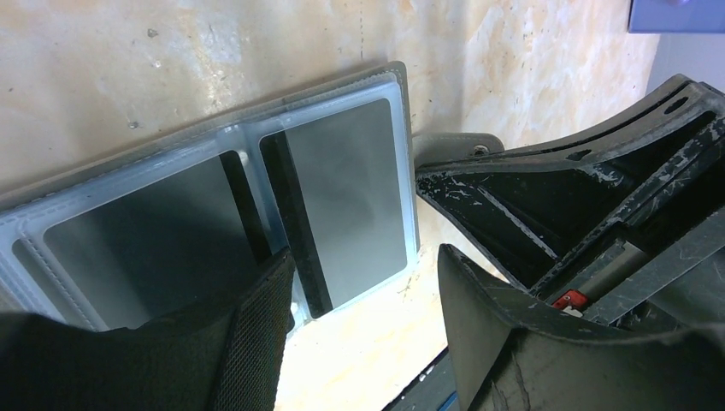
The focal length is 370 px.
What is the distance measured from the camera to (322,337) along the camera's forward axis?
192 millimetres

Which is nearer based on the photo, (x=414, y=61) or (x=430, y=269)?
(x=414, y=61)

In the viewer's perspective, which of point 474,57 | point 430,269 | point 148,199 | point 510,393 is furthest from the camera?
point 430,269

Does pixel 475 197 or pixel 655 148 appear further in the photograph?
pixel 475 197

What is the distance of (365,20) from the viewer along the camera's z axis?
0.492ft

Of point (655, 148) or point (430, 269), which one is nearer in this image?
point (655, 148)

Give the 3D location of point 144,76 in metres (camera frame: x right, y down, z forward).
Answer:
(-0.064, -0.037, 0.104)

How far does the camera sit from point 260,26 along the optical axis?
4.80 inches

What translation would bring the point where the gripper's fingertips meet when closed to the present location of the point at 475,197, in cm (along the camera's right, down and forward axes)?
(5.2, -2.3, 2.9)

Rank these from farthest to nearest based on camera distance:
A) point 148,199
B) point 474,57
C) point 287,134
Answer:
point 474,57 > point 287,134 > point 148,199

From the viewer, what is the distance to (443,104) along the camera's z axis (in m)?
0.202

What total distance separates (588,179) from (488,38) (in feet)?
0.362

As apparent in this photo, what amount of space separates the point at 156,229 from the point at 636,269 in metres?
0.164

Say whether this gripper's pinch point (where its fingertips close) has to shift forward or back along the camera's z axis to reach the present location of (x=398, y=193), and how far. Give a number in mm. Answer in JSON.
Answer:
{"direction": "forward", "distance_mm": 22}

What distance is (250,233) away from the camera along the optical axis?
0.430 ft

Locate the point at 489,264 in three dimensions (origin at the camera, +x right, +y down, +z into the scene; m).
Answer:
(0.101, 0.049, 0.308)

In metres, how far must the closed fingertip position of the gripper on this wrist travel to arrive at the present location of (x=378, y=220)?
0.023

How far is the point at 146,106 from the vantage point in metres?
0.107

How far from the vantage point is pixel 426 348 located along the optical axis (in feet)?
0.906

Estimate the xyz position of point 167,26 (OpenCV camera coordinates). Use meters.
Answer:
(-0.057, -0.051, 0.104)

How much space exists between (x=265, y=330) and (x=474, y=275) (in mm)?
61

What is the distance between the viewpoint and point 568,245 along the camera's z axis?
6.15 inches

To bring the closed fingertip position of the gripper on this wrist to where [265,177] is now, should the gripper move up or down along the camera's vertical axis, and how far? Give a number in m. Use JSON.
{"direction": "up", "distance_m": 0.029}

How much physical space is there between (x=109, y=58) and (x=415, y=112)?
0.425 feet

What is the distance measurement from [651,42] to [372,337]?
496 mm

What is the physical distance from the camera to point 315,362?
0.193 m

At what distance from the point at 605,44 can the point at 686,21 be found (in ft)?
0.227
